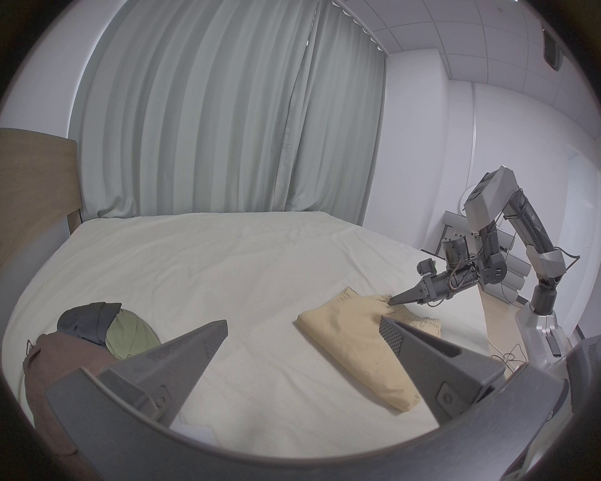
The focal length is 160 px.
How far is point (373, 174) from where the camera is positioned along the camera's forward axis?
6.340 feet

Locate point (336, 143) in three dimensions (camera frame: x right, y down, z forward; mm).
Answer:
(362, -979, 1459)

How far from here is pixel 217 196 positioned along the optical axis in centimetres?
103.1

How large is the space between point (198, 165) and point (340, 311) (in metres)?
1.12

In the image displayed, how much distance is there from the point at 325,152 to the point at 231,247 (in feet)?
4.26

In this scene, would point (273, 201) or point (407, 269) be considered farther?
point (273, 201)

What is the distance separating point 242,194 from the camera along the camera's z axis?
3.705 ft

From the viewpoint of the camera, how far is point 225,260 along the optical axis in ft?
1.61

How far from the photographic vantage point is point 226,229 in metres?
0.76

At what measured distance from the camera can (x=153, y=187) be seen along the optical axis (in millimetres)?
756

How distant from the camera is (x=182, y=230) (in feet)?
2.12

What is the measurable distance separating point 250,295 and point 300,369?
8.08 inches

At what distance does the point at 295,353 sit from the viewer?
25.0cm

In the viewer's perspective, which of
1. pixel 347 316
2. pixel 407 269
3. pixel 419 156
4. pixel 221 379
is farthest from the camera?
pixel 419 156

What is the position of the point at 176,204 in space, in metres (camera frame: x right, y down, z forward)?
(-0.791, -0.233, 0.868)

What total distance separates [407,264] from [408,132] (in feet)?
6.42

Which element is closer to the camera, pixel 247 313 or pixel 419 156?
pixel 247 313

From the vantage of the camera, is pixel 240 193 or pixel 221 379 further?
pixel 240 193

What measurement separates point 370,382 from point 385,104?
2.74 metres

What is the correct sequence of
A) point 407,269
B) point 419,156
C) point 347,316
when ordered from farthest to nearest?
1. point 419,156
2. point 407,269
3. point 347,316

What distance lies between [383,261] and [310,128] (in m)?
1.23

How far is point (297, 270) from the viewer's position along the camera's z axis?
20.18 inches

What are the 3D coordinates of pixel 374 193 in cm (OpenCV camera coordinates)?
(100.9, -65.0, 206.4)
